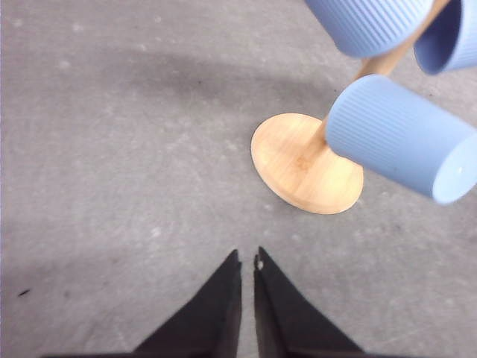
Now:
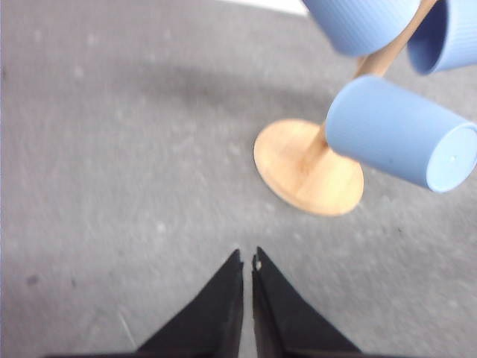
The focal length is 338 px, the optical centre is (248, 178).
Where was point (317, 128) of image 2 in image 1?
[317, 123]
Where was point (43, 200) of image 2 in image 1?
[32, 207]
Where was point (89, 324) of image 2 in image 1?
[83, 337]
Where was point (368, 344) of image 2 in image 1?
[366, 346]
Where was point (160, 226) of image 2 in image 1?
[155, 231]
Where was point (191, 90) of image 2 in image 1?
[184, 82]
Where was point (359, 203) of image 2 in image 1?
[359, 200]
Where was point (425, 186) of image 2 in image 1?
[430, 197]
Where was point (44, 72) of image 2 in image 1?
[28, 65]
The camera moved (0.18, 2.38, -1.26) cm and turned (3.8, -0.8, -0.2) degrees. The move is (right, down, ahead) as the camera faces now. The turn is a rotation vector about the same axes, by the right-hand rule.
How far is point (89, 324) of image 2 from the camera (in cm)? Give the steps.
Same point in image 1: (83, 337)
Lens distortion: small
Without the rotation = (83, 337) rotated by (-3.8, 0.8, 0.2) degrees = (83, 363)
Parallax in y = 363 - 324 = 39 px
Pixels from centre = 363 - 178 = 185 px
Depth = (focal length · move down - pixels from centre · move ahead) / parallax = (338 · 2.38 - 185 · (-1.26)) / 39 = (804.44 - (-233.1)) / 39 = 1037.54 / 39 = 26.6 cm
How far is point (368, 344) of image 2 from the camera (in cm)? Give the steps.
Same point in image 1: (366, 346)
Lens distortion: small
Without the rotation = (366, 346) rotated by (-3.8, 0.8, 0.2) degrees = (375, 376)
Parallax in y = 376 - 344 = 32 px
Pixels from centre = 376 - 178 = 198 px
Depth = (focal length · move down - pixels from centre · move ahead) / parallax = (338 · 2.38 - 198 · (-1.26)) / 32 = (804.44 - (-249.48)) / 32 = 1053.92 / 32 = 32.9 cm
